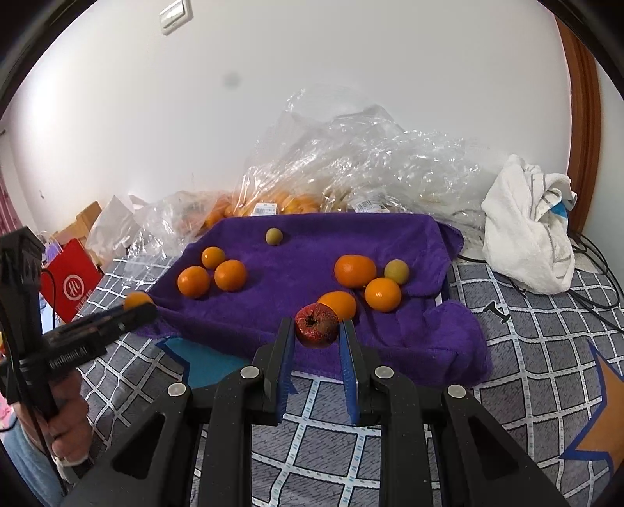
Measure the straight-line distance from the wrinkled red fruit seen at x=317, y=325 to the spot at pixel x=339, y=310.
Answer:
About 8.8cm.
What depth does the camera see the spot at pixel x=389, y=309 at?
Answer:
About 20.4cm.
camera to the wrinkled red fruit seen at x=317, y=325 distance pls
Answer:
About 11.3cm.
